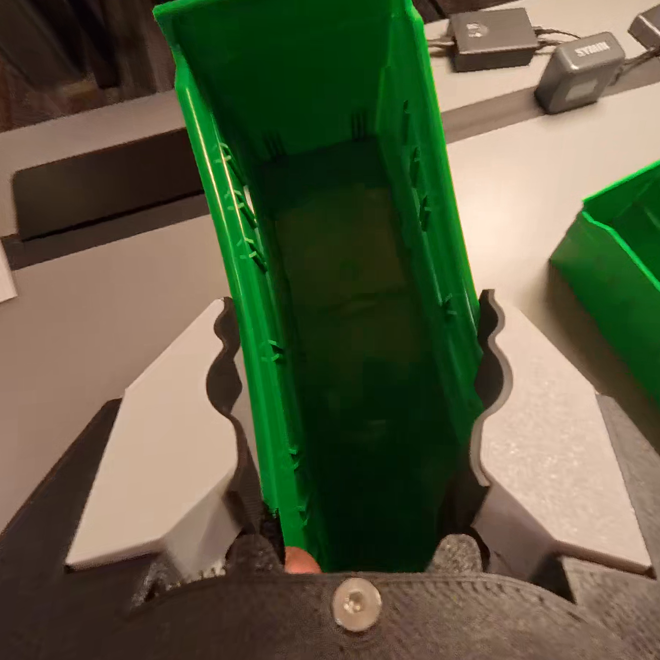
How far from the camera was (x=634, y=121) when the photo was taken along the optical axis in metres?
0.476

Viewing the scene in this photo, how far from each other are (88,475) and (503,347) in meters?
0.093

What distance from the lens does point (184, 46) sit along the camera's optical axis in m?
0.177

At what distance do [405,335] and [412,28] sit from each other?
0.462 ft

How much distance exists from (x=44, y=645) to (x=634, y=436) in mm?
99

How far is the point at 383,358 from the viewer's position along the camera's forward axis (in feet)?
0.743

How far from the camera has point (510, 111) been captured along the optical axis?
0.492 m

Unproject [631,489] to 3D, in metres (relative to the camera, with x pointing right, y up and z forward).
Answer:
(0.052, -0.027, 0.065)

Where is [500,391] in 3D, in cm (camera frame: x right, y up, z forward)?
(3.9, -1.4, 8.7)

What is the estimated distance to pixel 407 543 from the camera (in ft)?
0.683

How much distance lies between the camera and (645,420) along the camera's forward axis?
1.224ft

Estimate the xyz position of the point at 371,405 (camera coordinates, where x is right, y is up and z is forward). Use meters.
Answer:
(0.024, -0.042, 0.223)

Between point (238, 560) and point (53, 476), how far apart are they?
0.130 ft

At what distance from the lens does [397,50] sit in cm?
18.2

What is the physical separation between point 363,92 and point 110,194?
388mm

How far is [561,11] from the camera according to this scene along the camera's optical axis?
21.07 inches

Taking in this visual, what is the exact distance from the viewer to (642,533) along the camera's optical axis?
0.058 m
